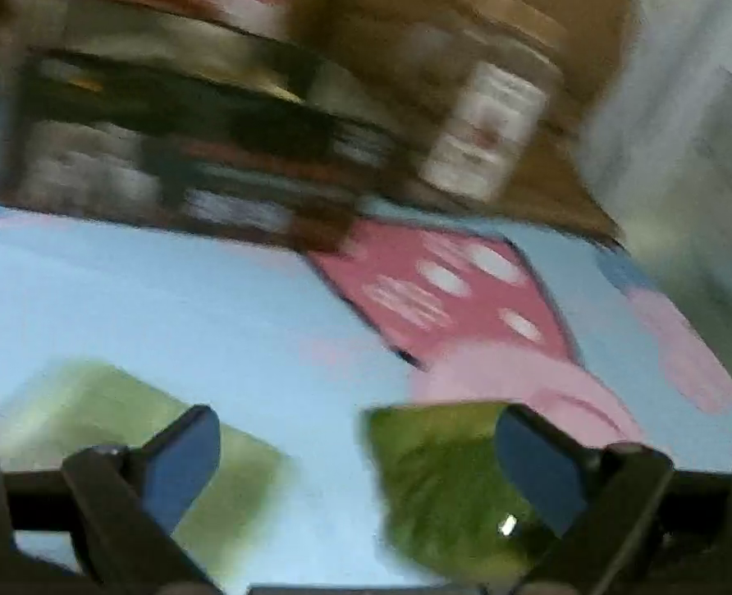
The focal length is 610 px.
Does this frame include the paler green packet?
yes
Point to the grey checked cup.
I don't see the grey checked cup anywhere in the frame.
